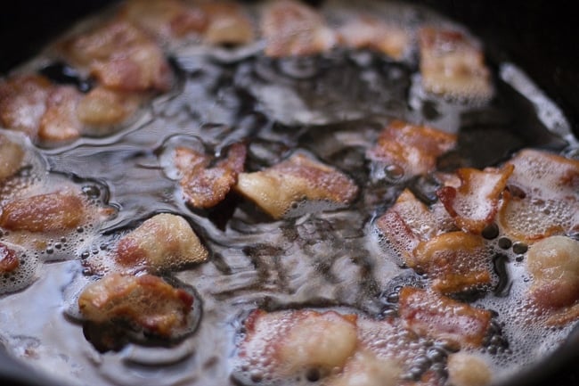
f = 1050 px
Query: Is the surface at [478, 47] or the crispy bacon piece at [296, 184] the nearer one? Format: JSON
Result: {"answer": "crispy bacon piece at [296, 184]"}
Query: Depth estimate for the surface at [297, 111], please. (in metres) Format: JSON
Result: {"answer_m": 0.354}
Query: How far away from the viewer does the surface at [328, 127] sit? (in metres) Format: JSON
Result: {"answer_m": 0.349}
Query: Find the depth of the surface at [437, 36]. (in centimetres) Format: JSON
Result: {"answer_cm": 38.2}
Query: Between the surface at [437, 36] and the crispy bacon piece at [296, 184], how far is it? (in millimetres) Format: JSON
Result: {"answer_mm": 96}
